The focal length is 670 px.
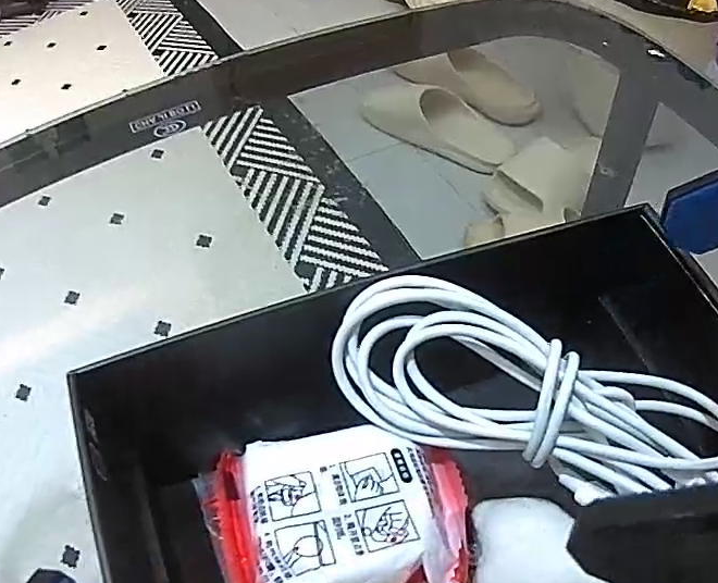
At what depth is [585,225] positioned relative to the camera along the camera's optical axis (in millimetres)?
191

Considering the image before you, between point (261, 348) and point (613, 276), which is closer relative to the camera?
point (261, 348)

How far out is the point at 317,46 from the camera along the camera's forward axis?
41.3 centimetres

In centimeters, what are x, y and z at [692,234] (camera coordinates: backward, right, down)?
(-15.7, 8.5, -1.7)

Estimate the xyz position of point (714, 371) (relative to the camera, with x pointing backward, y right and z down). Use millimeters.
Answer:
(-172, 102, 20)

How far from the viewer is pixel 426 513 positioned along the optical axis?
0.508 feet

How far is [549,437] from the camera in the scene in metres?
0.155

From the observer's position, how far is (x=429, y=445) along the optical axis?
18.2 cm

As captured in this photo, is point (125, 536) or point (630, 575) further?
point (125, 536)

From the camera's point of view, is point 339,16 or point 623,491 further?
point 339,16

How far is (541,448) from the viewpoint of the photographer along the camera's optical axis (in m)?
0.157

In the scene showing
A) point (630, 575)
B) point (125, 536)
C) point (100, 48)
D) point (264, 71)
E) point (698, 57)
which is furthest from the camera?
point (100, 48)

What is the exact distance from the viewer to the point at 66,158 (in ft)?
1.170

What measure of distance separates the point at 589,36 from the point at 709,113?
0.111 meters

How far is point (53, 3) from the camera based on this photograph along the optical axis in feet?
4.837

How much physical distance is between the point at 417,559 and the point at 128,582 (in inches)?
2.64

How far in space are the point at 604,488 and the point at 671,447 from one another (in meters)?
0.021

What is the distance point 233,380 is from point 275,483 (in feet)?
0.104

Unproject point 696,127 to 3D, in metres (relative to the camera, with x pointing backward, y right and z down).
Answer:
(-0.398, 0.223, -0.116)

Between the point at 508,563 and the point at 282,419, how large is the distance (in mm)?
80

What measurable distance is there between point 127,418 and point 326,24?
126.8 cm

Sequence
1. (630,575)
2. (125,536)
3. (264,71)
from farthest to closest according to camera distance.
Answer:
(264,71)
(125,536)
(630,575)

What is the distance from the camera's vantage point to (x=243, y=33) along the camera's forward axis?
4.197 feet
